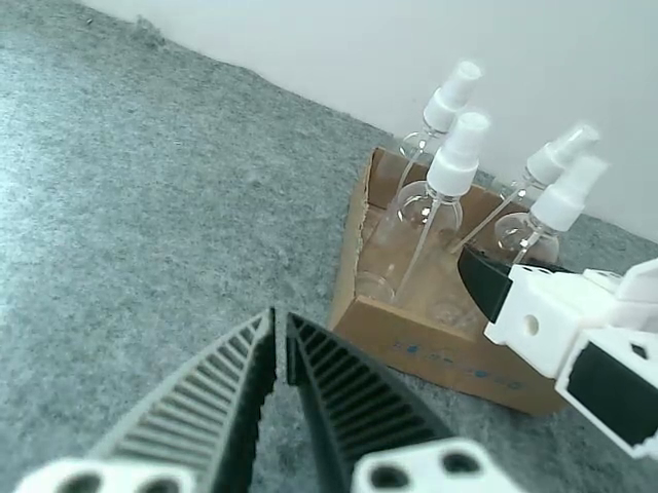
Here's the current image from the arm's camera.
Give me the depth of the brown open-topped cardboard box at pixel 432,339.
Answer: Estimated at 27.0 cm.
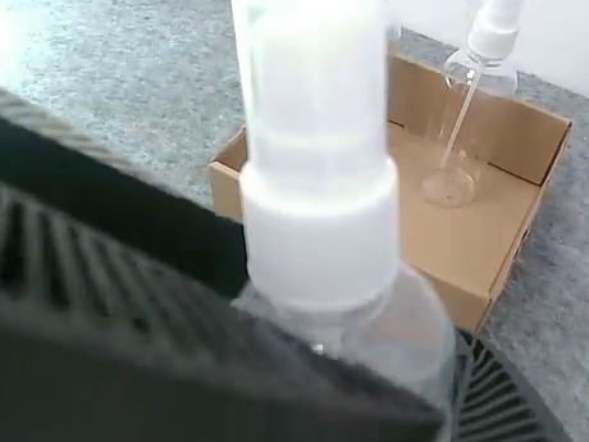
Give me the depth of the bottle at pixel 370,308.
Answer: Estimated at 9.5 cm.
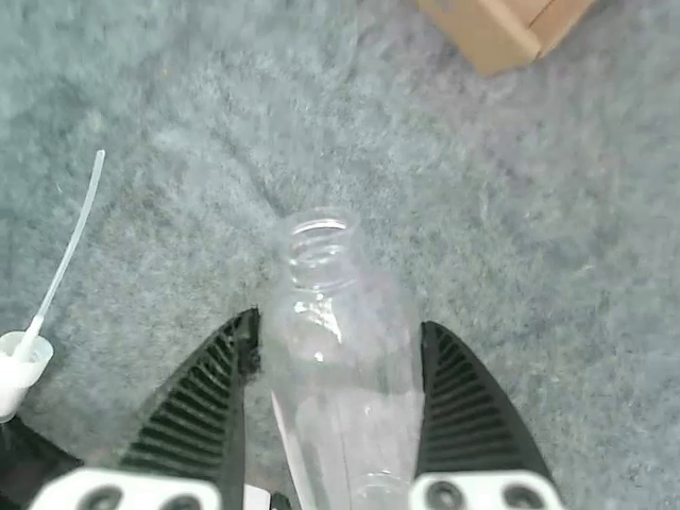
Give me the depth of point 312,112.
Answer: Estimated at 22.5 cm.
